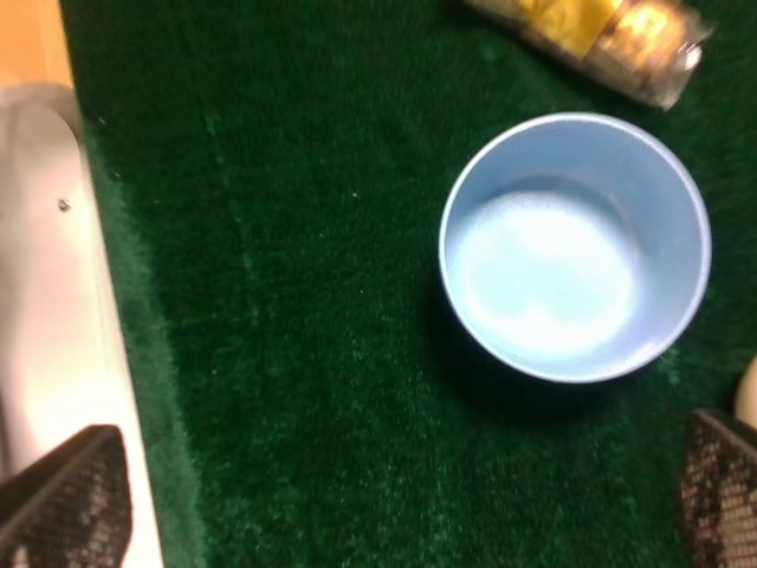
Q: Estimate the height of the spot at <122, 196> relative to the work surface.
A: 0.0 cm
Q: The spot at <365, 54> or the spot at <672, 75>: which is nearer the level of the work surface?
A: The spot at <365, 54>
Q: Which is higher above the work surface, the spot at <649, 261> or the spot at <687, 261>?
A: The spot at <687, 261>
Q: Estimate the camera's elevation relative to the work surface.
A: 35.9 cm
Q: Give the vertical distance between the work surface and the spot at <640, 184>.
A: 3.1 cm
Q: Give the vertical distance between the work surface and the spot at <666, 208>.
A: 3.8 cm
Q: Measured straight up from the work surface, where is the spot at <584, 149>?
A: 3.4 cm
